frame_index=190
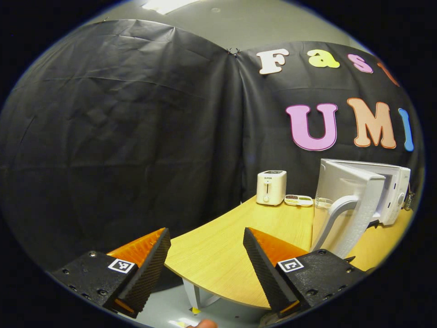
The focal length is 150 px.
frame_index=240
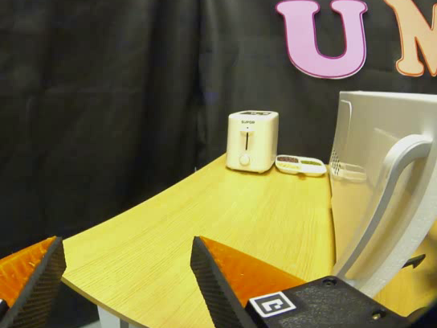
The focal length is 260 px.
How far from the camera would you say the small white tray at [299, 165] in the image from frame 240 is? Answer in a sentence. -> The small white tray at [299, 165] in the image from frame 240 sits 711mm from the camera.
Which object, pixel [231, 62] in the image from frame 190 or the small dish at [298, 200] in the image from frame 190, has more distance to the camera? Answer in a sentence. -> Between pixel [231, 62] in the image from frame 190 and the small dish at [298, 200] in the image from frame 190, the object deeper in the scene is pixel [231, 62] in the image from frame 190.
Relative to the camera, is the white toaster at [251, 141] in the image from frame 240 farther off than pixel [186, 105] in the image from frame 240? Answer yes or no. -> No
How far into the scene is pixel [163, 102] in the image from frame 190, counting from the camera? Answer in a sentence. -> The depth of pixel [163, 102] in the image from frame 190 is 518mm.
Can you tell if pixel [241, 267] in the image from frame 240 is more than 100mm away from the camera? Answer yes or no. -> Yes
